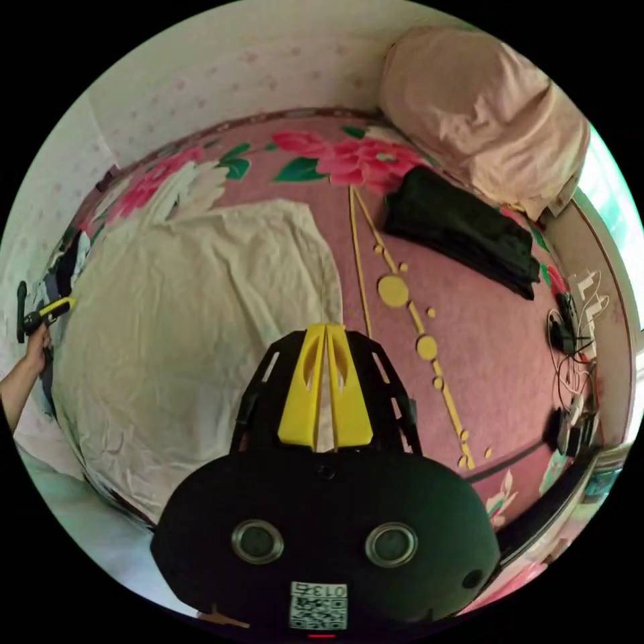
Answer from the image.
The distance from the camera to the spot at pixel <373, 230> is 0.322 metres.
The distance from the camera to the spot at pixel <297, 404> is 0.071 metres.
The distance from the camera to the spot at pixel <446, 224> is 0.277 metres.
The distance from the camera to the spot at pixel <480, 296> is 0.277 metres.
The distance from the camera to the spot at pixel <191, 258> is 0.291 metres.
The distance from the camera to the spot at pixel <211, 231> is 0.312 metres.
